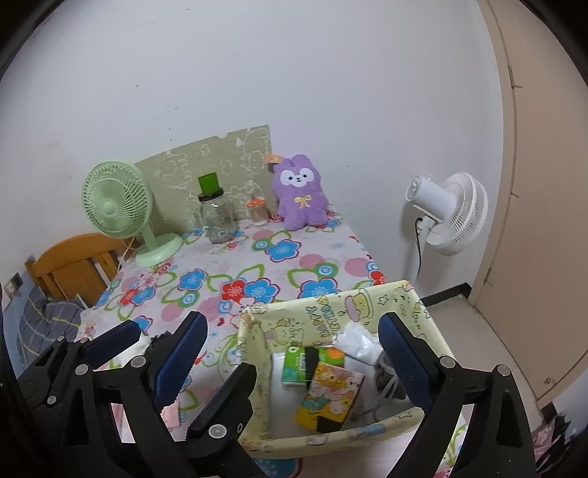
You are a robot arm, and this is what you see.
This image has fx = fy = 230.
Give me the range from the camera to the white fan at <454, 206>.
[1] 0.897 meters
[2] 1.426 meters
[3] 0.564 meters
3
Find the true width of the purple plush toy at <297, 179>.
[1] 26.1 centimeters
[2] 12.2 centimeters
2
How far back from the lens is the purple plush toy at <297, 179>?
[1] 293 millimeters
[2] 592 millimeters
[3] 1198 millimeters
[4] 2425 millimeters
2
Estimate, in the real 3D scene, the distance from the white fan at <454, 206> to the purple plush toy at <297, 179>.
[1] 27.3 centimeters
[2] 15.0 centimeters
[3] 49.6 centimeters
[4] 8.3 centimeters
3
